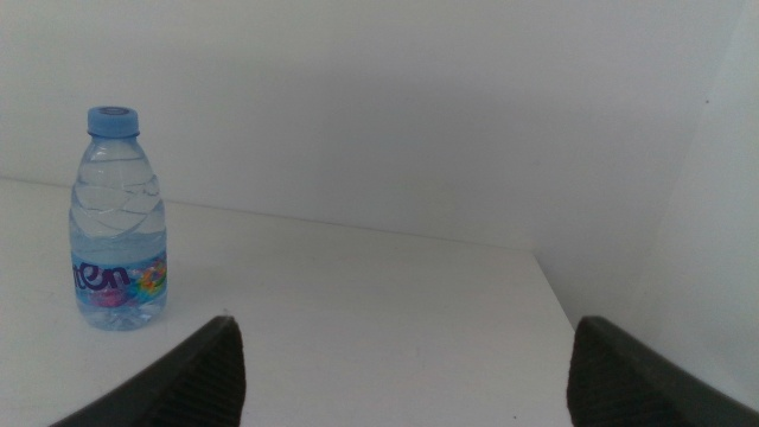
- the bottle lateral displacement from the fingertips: left 192 millimeters
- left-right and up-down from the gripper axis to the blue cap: left 188 millimeters, up 7 millimeters
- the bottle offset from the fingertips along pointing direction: 251 millimeters
